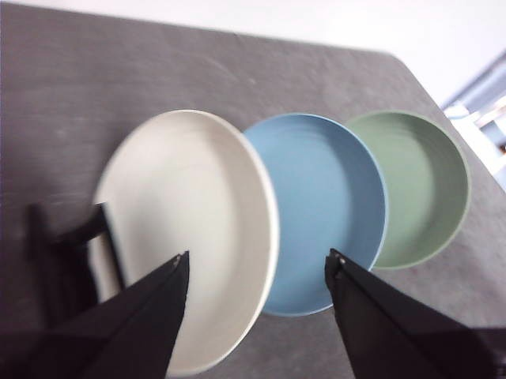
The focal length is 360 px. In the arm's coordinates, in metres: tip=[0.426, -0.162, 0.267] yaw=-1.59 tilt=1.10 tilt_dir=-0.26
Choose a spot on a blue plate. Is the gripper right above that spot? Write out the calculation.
Blue plate: pixel (327, 181)
Where the gripper would land: below the picture
Offset right in the picture ≈ 0.128 m
Offset up in the picture ≈ 0.170 m
Picture right, in the arm's axes = (cos(yaw), sin(yaw)) = (cos(-1.59), sin(-1.59)) = (-0.019, -1.000)
Picture up, in the arm's axes = (-sin(yaw), cos(yaw)) = (1.000, -0.019)
Move = offset right × picture right + offset up × picture up = 0.128 × (-0.019, -1.000) + 0.170 × (1.000, -0.019) = (0.168, -0.131) m
New position = tip + move = (0.426, -0.162) + (0.168, -0.131) = (0.594, -0.293) m
Distance to move = √(0.168² + (-0.131)²) = 0.213 m
Lined up (within 0.02 m)? 0.213 ≥ 0.02, so no
